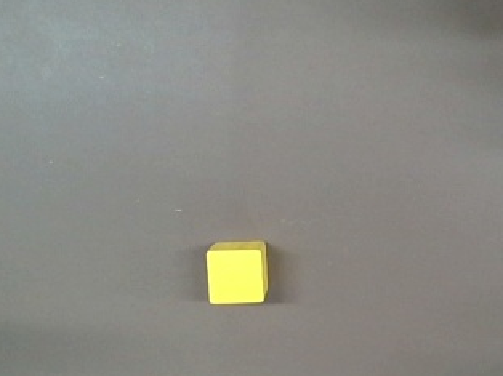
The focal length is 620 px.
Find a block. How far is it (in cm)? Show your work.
Location: (236, 263)
Edge pixels: (237, 242), (237, 303)
Apparent size = 303 - 242 = 61 px
Real size ~ 5.4 cm
Distance from the camera = focal length * real size / apparent size = 620 * 5.4 / 61 = 54.9 cm
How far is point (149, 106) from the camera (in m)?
0.589
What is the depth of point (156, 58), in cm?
58.3
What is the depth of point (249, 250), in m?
0.549
